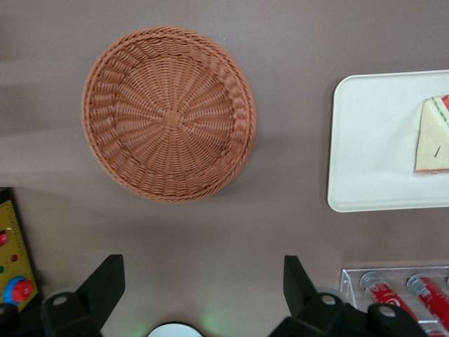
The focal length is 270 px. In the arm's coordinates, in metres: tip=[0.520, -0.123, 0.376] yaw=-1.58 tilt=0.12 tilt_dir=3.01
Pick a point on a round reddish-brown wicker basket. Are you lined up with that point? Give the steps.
Round reddish-brown wicker basket: pixel (168, 113)
Spot straight below the gripper: (221, 146)
Offset right in the image ≈ -0.095 m
Offset up in the image ≈ 0.061 m
Image right, in the arm's axes = (cos(yaw), sin(yaw)) = (cos(-1.58), sin(-1.58)) = (-0.009, -1.000)
Image up, in the arm's axes = (-sin(yaw), cos(yaw)) = (1.000, -0.009)
Move = offset right * image right + offset up * image up = -0.095 * (-0.009, -1.000) + 0.061 * (1.000, -0.009) = (0.062, 0.094) m
New position = tip + move = (0.520, -0.123) + (0.062, 0.094) = (0.582, -0.029) m
Length of the move = sqrt(0.062^2 + 0.094^2) = 0.113 m
Lined up (within 0.02 m)? 0.113 >= 0.02, so no
